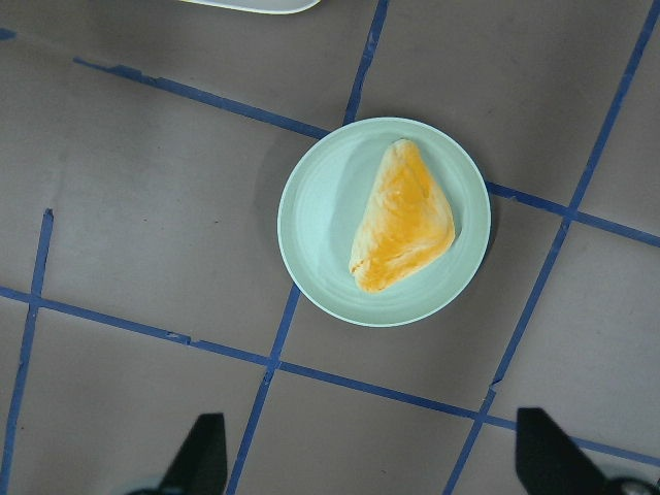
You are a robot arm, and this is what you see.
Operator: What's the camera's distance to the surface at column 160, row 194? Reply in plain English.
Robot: The camera is 46 cm from the surface at column 160, row 194.
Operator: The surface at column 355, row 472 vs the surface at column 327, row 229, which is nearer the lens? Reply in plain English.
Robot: The surface at column 327, row 229 sits closer.
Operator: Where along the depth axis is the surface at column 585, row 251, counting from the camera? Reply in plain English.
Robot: I'd say 49 cm.
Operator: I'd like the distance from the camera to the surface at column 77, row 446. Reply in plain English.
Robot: Around 52 cm.
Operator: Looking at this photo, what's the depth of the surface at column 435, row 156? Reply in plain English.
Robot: The depth is 44 cm.
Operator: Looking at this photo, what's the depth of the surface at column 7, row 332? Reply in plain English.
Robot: That's 48 cm.
